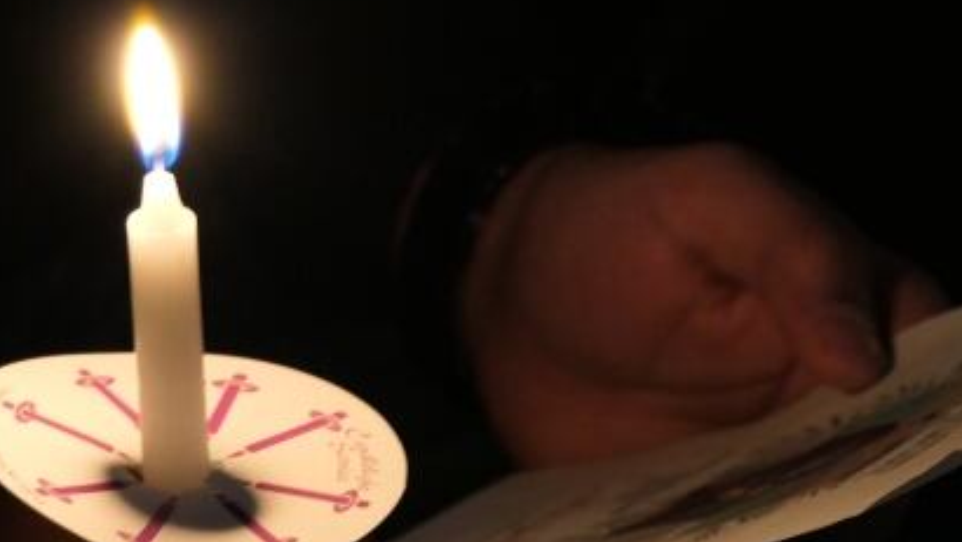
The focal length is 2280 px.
Q: Hey, how wide's the white candle @ 163,275, in meters? Just the number.
A: 0.012
Q: depth of the white candle @ 163,275
Answer in meters. Just the number.
A: 0.409
